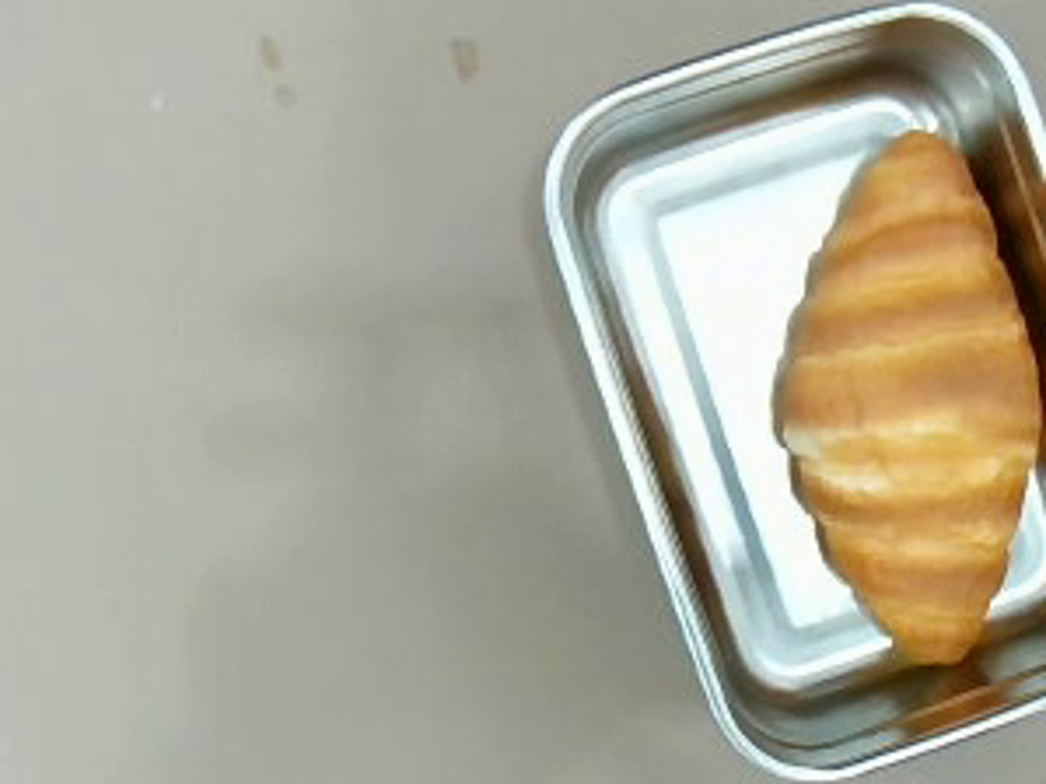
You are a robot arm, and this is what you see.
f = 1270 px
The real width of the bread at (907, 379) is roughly 68 mm.
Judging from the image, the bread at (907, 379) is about 123 mm long.
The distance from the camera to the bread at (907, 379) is 322 mm.
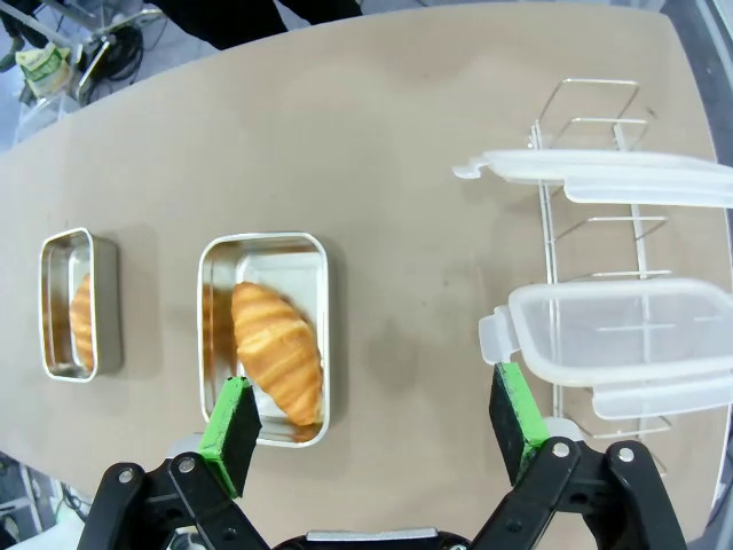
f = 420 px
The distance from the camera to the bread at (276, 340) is 357 mm.
